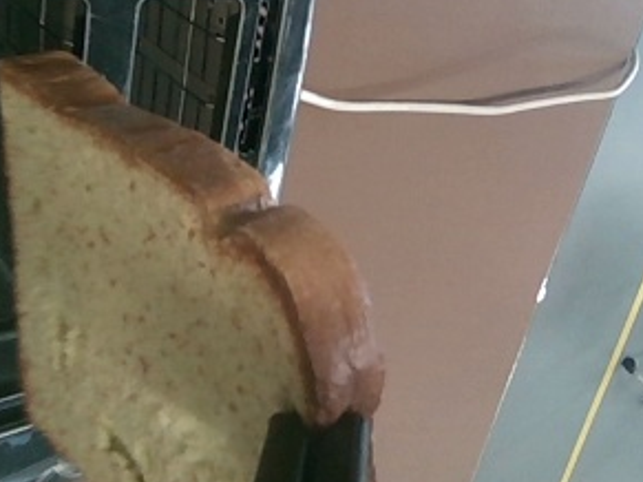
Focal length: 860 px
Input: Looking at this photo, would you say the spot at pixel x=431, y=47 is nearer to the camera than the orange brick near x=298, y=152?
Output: The camera can't see the orange brick from here.
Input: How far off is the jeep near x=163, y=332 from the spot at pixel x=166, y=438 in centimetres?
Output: I'd need a view that shows the jeep, and this one doesn't.
